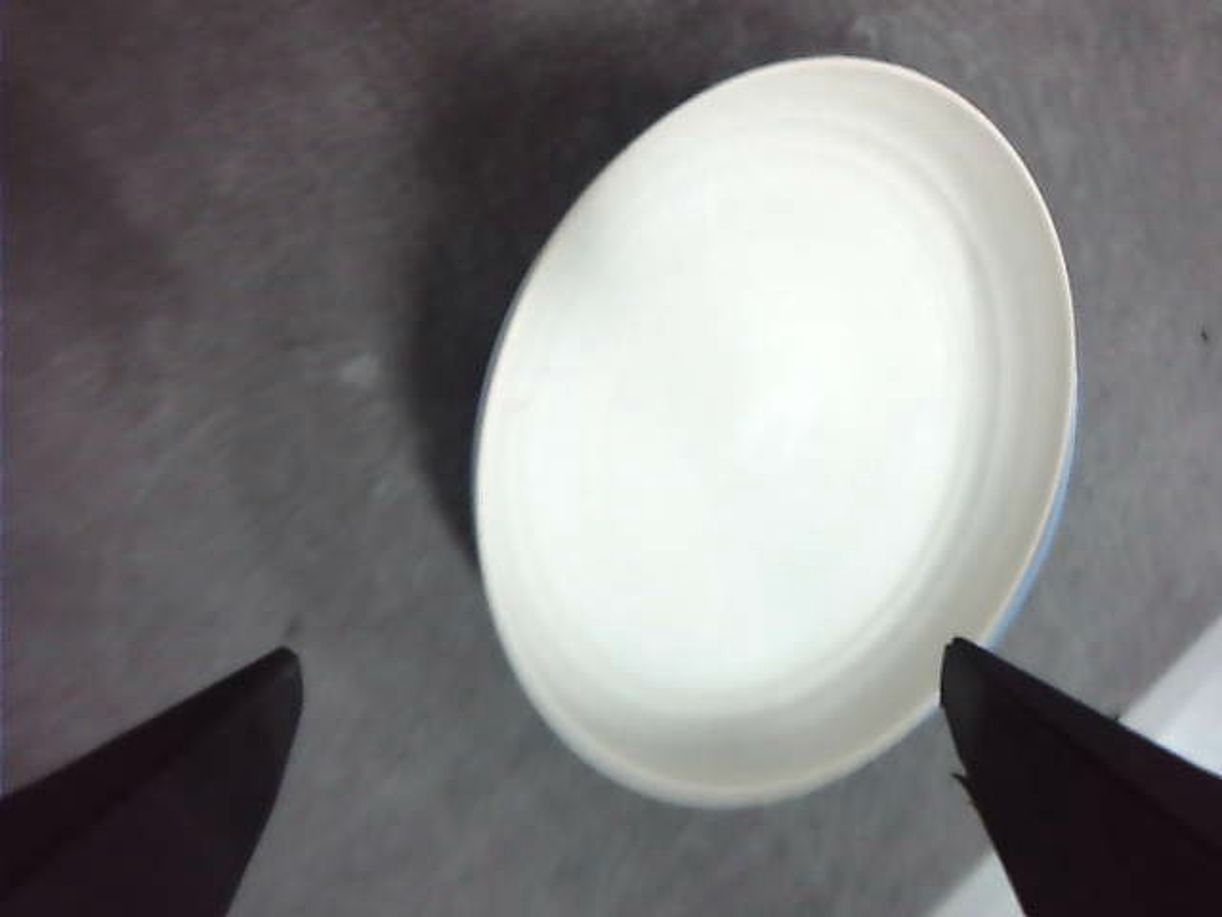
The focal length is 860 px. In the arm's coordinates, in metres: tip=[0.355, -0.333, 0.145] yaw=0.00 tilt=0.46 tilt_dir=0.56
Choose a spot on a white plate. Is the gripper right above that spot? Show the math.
White plate: pixel (778, 415)
Where the gripper would land: (479, 538)
Offset right in the image ≈ 0.094 m
Offset up in the image ≈ 0.026 m
Image right, in the arm's axes = (cos(yaw), sin(yaw)) = (cos(0.00), sin(0.00)) = (1.000, 0.000)
Image up, in the arm's axes = (-sin(yaw), cos(yaw)) = (0.000, 1.000)
Move = offset right · image right + offset up · image up = 0.094 · (1.000, 0.000) + 0.026 · (0.000, 1.000) = (0.094, 0.026) m
Goal = tip + move = (0.355, -0.333) + (0.094, 0.026) = (0.449, -0.307) m
Distance to move = √(0.094² + 0.026²) = 0.098 m
Lined up (within 0.02 m)? 0.098 ≥ 0.02, so no
